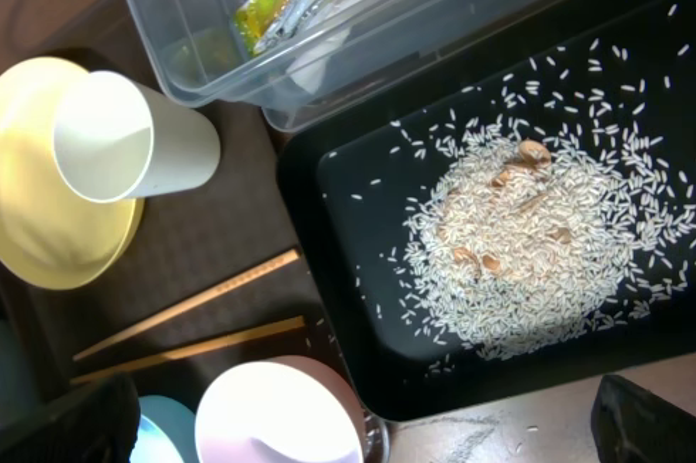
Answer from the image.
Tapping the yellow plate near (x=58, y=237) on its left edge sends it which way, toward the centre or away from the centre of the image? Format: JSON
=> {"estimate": "toward the centre"}
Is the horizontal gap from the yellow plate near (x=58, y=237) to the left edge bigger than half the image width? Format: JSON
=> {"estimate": "no"}
